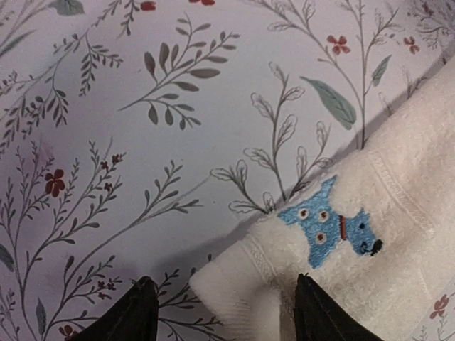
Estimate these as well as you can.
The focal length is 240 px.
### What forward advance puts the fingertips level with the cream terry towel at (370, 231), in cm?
1.1cm.

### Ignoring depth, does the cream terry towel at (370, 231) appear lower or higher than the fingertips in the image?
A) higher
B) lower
A) higher

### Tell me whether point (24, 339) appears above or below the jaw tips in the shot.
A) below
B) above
A) below

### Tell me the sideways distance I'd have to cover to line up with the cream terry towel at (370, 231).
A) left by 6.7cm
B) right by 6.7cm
B) right by 6.7cm

